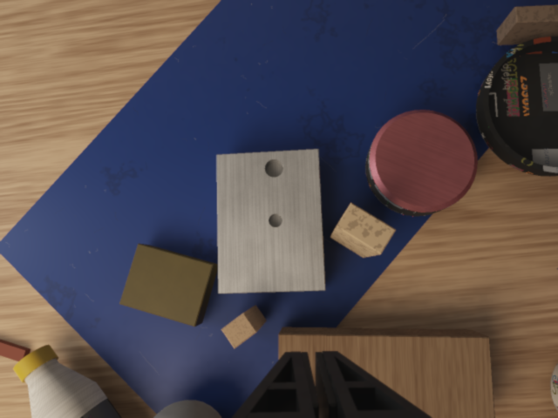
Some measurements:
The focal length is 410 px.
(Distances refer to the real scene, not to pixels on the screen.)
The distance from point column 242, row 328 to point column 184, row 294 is 3 in.
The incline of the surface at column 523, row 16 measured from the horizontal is 2 degrees.
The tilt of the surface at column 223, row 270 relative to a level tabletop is 0 degrees.
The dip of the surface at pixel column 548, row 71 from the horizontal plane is 0 degrees.
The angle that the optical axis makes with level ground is 81 degrees.
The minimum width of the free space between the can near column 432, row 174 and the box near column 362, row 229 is 1 in.
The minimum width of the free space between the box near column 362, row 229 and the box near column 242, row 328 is 3 in.
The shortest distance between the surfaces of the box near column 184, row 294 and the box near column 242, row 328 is 1 in.
